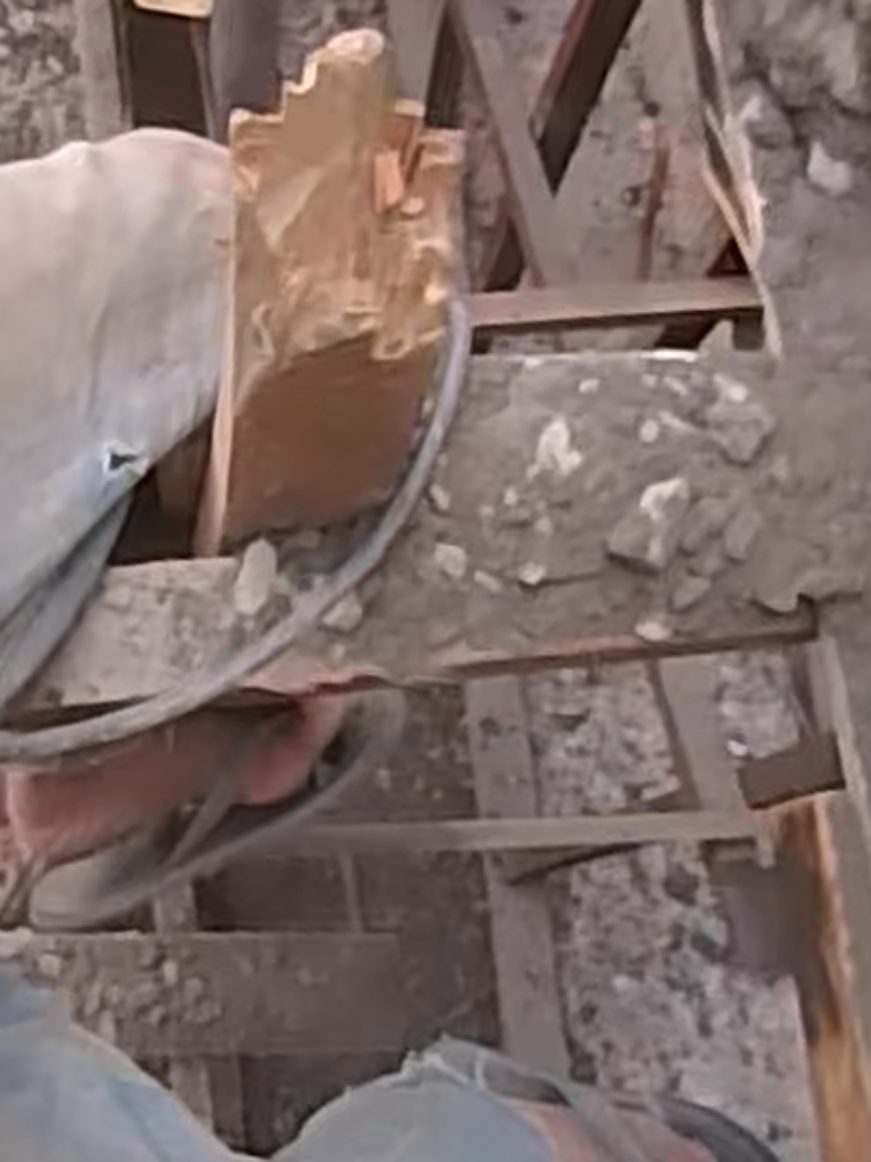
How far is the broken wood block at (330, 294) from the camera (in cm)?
48.0
